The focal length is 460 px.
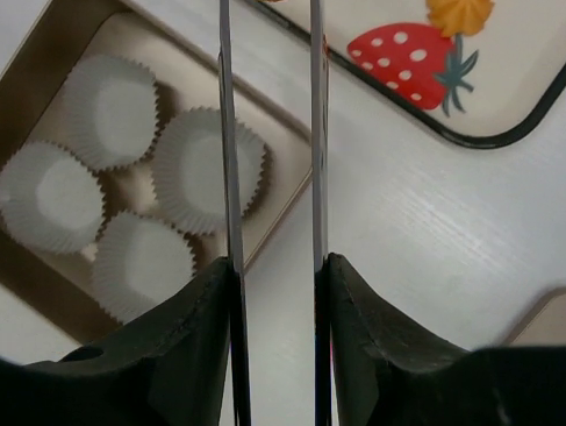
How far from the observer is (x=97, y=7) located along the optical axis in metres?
0.298

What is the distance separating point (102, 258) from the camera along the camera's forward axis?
0.995 feet

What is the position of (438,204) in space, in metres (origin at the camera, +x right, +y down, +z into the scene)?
(0.104, -0.006, 0.304)

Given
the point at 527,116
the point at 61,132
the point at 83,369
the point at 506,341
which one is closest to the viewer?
the point at 83,369

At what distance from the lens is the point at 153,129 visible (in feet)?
0.956

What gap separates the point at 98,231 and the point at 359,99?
19.4 centimetres

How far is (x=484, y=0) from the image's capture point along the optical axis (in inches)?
11.41

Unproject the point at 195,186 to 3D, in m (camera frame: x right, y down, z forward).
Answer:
(-0.059, -0.018, 0.313)

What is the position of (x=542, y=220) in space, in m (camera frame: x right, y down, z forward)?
(0.172, 0.005, 0.297)

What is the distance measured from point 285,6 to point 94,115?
14.7 centimetres

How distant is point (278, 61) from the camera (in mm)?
309

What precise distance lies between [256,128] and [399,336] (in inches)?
9.68

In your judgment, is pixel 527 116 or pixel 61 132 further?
pixel 61 132

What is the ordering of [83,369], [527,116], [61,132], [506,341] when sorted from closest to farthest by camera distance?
[83,369] < [527,116] < [506,341] < [61,132]

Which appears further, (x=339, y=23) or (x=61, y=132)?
(x=61, y=132)

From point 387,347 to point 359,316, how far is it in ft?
0.054

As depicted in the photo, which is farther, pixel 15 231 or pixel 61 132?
pixel 61 132

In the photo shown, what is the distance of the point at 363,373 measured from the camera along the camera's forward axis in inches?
2.33

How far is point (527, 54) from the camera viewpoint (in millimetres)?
289

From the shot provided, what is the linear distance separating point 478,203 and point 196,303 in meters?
0.250

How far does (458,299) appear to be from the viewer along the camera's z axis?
30.6cm

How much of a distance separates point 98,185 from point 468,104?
0.839 ft

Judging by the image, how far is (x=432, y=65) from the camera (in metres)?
0.297
